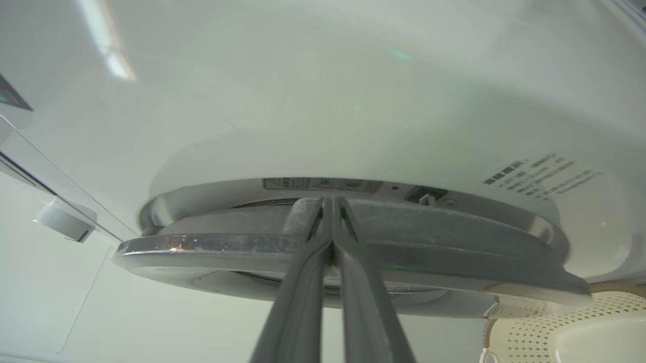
Operator: Is pixel column 382, row 28 in excess of 2 in from the lens?
Robot: Yes
